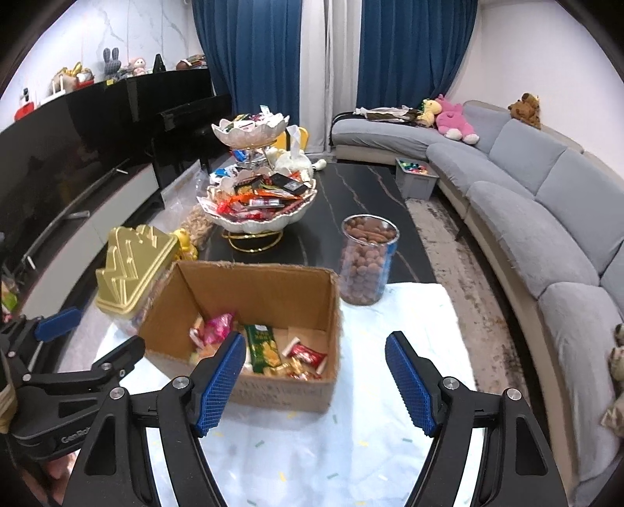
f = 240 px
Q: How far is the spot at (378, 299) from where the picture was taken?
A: 17.7 inches
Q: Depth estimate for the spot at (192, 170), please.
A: 22.2 inches
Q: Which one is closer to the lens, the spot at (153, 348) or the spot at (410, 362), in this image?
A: the spot at (410, 362)
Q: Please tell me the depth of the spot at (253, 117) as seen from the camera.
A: 20.5 inches
